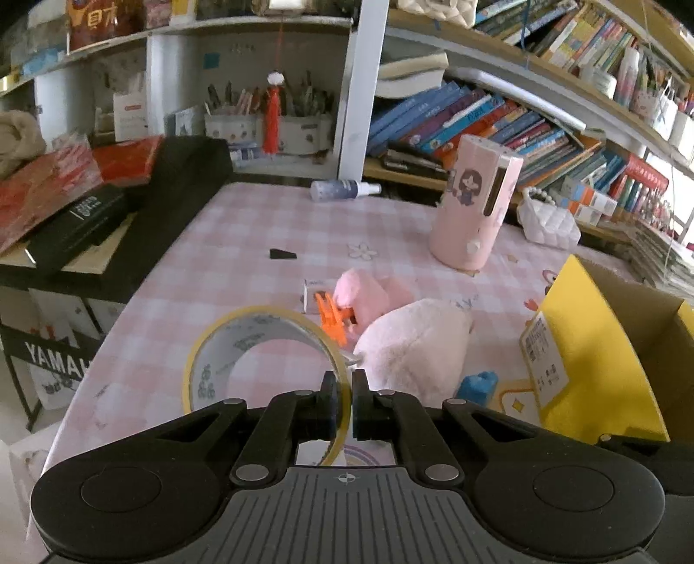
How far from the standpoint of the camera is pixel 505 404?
256mm

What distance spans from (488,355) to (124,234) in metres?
0.442

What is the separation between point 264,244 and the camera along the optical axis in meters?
0.386

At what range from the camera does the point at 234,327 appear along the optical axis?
0.475 feet

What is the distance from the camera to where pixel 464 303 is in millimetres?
355

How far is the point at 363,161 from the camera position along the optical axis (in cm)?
50.7

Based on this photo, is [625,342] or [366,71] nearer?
[625,342]

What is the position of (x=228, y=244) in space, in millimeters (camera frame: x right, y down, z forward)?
(-149, -69, 379)

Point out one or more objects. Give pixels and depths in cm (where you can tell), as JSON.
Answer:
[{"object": "yellow tape roll", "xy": [260, 347]}, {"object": "spray bottle", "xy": [343, 190], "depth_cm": 48.8}, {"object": "open yellow cardboard box", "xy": [607, 347], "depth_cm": 18.0}, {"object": "orange clip", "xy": [332, 317], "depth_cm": 26.3}, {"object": "pink plush toy", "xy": [412, 343], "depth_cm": 20.5}]

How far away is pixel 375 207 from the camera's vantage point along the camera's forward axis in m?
0.502

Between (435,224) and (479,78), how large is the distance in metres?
0.296

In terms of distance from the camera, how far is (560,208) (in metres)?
0.522

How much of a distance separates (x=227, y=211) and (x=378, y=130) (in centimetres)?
31.4

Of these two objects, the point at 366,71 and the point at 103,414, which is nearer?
the point at 103,414

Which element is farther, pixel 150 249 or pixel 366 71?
pixel 366 71

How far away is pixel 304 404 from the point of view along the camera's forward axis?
97 mm

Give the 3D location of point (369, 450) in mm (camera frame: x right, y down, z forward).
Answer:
(15, 107, 214)

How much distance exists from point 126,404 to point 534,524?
267 millimetres
